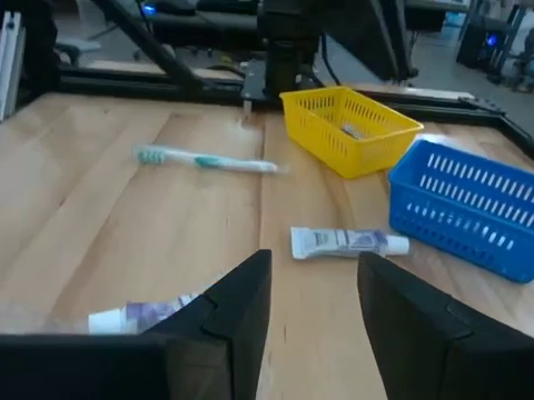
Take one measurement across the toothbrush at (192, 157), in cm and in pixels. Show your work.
Physical span ≈ 15.6 cm
Edges: (136, 153), (276, 164)
Span in pixels = √((276 − 136)² + (164 − 153)²) = 140 px
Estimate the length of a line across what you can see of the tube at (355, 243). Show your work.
Physical span ≈ 9.9 cm
Edges: (292, 243), (408, 243)
Span in pixels = 408 − 292 = 116 px
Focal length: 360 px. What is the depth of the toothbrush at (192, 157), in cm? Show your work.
Depth = focal length × physical span / span in pixels = 360 × 15.6 / 140 = 40.1 cm
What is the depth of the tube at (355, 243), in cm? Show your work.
Depth = focal length × physical span / span in pixels = 360 × 9.9 / 116 = 30.7 cm
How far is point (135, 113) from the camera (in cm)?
50.6
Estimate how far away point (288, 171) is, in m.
0.415
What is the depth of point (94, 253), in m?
0.284
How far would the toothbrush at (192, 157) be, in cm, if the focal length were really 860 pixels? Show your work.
Depth = focal length × physical span / span in pixels = 860 × 15.6 / 140 = 95.8 cm
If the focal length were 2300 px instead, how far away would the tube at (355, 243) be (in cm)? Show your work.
Depth = focal length × physical span / span in pixels = 2300 × 9.9 / 116 = 196.3 cm
